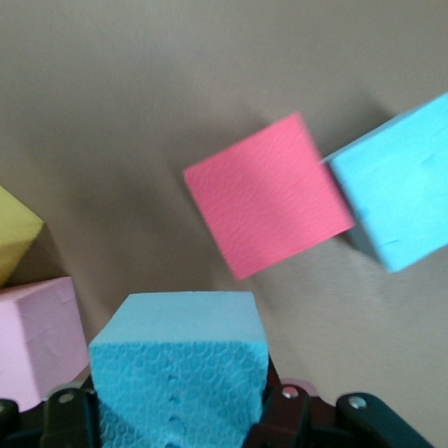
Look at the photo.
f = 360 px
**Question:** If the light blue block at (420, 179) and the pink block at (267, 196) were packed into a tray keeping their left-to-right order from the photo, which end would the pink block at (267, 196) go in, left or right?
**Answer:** left

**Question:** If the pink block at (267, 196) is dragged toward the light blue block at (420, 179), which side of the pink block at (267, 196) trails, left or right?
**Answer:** left

